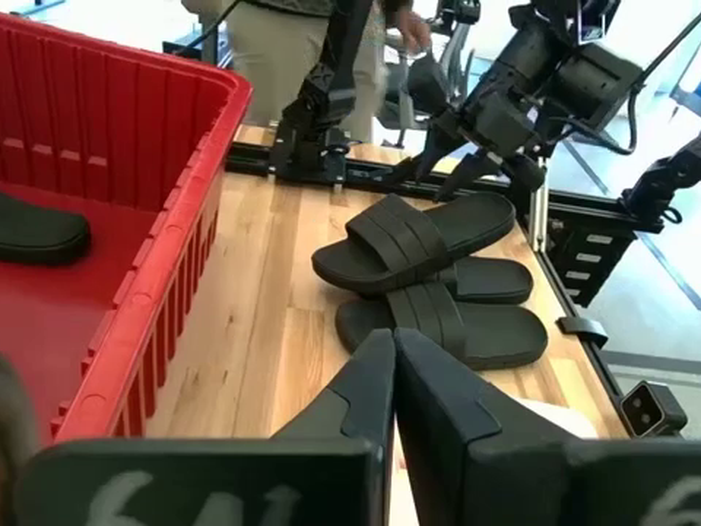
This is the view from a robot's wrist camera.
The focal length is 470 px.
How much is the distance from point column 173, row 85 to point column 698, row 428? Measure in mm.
Roughly 2082 millimetres.
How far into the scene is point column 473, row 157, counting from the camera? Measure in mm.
Its depth is about 538 millimetres.
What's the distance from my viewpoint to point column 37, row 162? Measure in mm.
The camera is 586 millimetres from point column 37, row 162.
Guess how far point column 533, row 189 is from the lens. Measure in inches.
I'd say 21.4 inches.
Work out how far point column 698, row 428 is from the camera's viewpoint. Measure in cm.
It's roughly 172.7 centimetres from the lens.
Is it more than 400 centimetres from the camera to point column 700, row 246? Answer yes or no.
No
